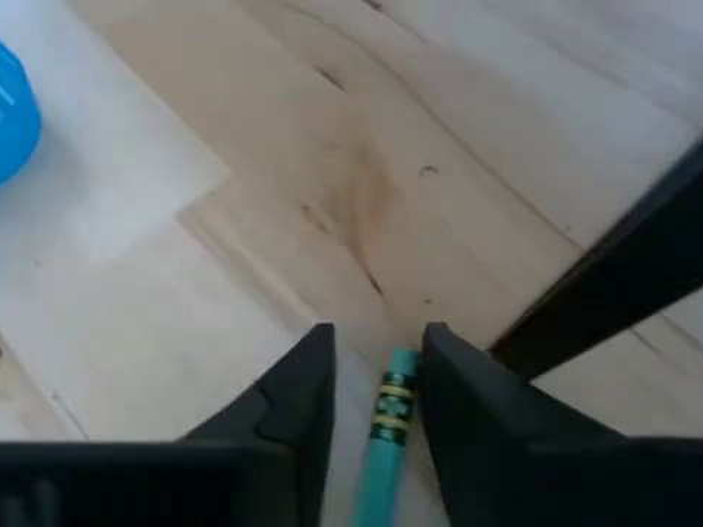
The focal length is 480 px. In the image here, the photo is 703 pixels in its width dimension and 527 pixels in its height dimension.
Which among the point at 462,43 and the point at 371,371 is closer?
the point at 371,371

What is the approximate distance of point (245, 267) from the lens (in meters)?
0.092

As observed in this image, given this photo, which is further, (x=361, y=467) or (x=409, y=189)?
(x=409, y=189)

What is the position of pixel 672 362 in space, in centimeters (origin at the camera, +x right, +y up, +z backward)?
(6.0, -1.9, -9.1)

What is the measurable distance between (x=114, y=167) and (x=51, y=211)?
1.6cm

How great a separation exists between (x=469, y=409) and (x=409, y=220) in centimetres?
4.2

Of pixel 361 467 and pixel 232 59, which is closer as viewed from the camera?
pixel 361 467

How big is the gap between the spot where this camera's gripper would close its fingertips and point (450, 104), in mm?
61

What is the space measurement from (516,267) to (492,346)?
1.8cm

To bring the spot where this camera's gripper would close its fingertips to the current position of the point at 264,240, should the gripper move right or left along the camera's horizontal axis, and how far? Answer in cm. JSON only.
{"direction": "left", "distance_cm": 2.3}

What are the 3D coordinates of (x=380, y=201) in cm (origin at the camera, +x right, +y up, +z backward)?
(0.6, 1.3, -10.1)

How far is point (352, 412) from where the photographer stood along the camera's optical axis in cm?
8.3

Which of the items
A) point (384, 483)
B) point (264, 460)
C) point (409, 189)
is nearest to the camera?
point (264, 460)

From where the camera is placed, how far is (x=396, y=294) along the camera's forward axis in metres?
0.092

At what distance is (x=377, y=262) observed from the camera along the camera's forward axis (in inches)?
3.70

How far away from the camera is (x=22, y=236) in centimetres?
9.3

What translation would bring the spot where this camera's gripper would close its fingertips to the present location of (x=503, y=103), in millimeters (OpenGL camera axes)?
(32, 58, -8)

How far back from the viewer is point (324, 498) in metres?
0.078

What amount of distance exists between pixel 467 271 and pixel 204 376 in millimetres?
55

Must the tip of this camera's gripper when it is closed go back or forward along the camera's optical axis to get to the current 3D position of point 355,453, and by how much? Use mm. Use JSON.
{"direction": "back", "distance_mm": 28}

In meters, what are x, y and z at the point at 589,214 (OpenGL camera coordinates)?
(0.050, 0.010, -0.103)

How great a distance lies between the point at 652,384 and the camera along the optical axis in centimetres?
8.9

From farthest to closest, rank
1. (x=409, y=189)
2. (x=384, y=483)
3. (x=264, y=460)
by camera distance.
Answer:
(x=409, y=189) > (x=384, y=483) > (x=264, y=460)

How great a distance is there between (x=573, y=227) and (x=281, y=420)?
0.074m

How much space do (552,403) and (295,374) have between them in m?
0.039

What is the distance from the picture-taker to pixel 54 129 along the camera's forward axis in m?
0.104

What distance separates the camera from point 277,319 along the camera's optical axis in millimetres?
88
